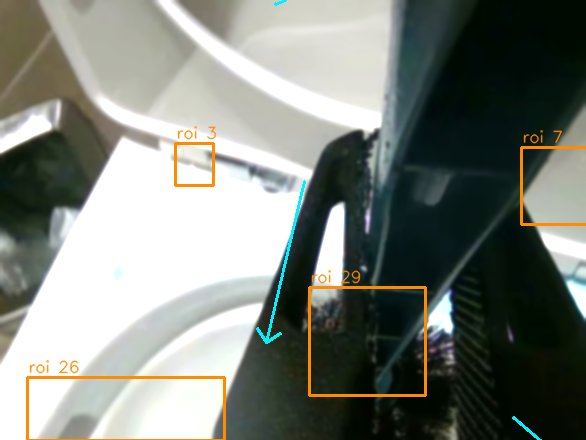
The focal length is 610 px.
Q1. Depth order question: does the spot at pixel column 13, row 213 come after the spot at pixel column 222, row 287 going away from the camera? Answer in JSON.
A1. {"result": true}

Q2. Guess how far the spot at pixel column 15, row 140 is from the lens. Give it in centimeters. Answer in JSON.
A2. {"result_cm": 67.0}

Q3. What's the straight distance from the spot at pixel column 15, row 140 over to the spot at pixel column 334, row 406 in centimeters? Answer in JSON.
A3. {"result_cm": 67.6}

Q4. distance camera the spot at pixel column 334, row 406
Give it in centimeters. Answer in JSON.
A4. {"result_cm": 7.5}

